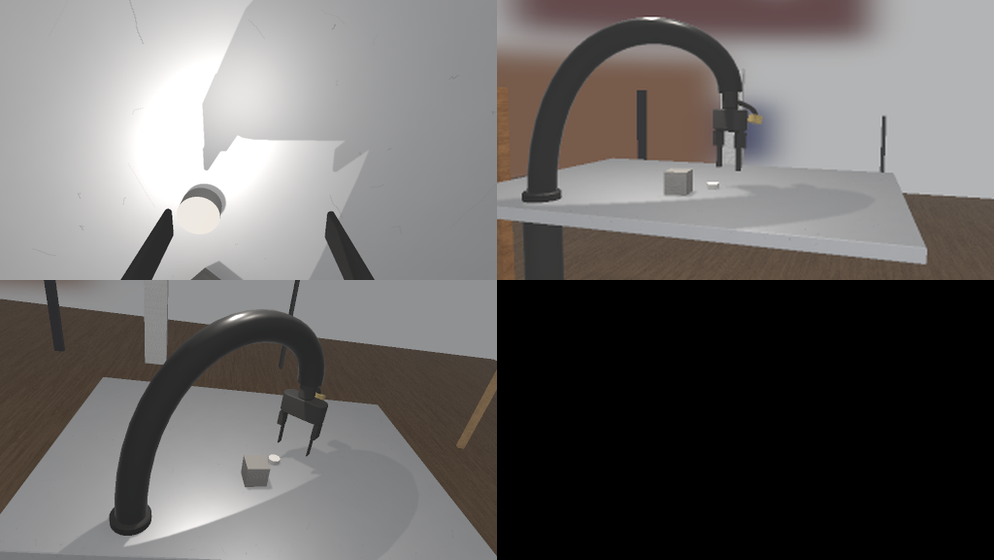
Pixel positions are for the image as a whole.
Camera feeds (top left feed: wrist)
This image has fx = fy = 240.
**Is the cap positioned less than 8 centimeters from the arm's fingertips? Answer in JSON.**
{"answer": true}

